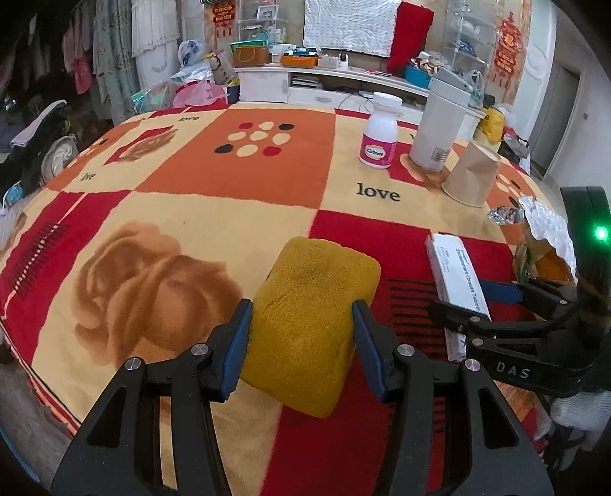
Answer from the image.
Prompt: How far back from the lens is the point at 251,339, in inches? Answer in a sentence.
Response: The point at 251,339 appears at a camera distance of 4.3 inches.

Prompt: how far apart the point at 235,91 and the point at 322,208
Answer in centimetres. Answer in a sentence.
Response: From the point at 235,91 to the point at 322,208 it is 185.5 centimetres.

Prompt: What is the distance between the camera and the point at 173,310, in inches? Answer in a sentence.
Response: The point at 173,310 appears at a camera distance of 6.4 inches.

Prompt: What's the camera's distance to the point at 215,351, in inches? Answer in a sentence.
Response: The point at 215,351 appears at a camera distance of 3.1 inches.

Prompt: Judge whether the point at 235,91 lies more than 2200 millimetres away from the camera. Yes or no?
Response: No

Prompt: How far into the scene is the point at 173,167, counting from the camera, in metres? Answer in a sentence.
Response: The distance from the camera to the point at 173,167 is 0.294 metres.

